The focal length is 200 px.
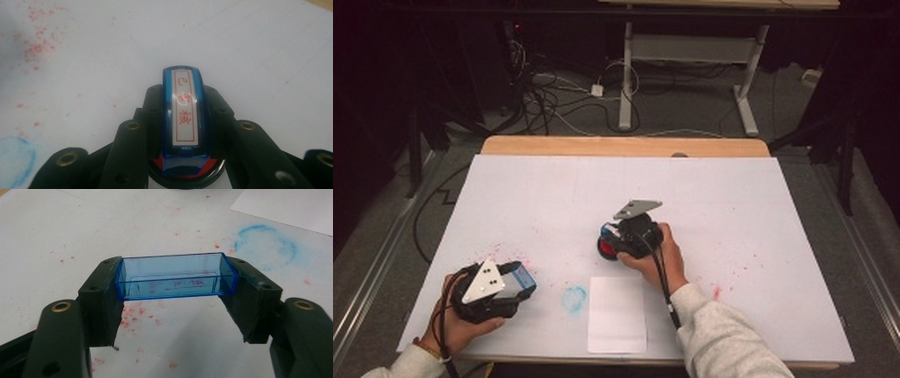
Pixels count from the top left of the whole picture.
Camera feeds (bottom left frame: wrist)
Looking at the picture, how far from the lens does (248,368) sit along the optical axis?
11.7 centimetres

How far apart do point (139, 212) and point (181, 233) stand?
0.202 ft

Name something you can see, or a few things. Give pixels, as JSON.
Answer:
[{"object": "clear blue rectangular cap", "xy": [176, 276]}]

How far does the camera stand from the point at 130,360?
13.3 centimetres

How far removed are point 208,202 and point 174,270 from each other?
13.3 cm

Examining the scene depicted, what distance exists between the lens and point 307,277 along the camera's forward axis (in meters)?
0.141

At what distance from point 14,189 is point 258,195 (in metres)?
0.372

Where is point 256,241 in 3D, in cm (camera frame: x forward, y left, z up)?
(16.6, -7.6, 3.5)

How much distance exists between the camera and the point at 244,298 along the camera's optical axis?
0.084 m

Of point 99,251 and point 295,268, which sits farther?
point 99,251

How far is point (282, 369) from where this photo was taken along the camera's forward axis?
70 mm

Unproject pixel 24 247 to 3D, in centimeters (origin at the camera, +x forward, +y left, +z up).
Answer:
(22.6, 16.8, 4.3)

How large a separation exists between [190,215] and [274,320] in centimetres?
14.8

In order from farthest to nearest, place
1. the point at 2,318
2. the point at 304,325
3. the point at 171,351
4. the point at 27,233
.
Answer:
the point at 27,233 > the point at 2,318 > the point at 171,351 > the point at 304,325

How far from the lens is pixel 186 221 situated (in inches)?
7.72

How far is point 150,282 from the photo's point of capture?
8.5 centimetres

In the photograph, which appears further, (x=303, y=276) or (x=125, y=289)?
(x=303, y=276)

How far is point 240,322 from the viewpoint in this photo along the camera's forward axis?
0.289 ft
